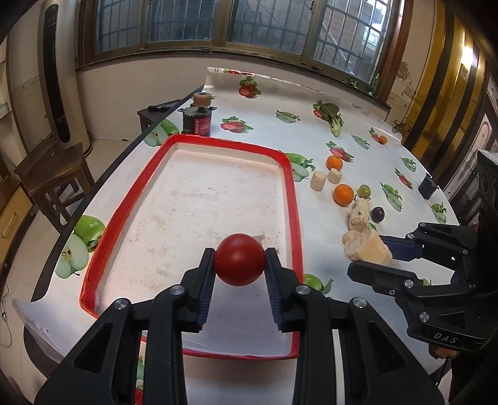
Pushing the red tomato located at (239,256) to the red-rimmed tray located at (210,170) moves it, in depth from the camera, farther
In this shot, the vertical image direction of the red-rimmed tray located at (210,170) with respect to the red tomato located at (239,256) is up.
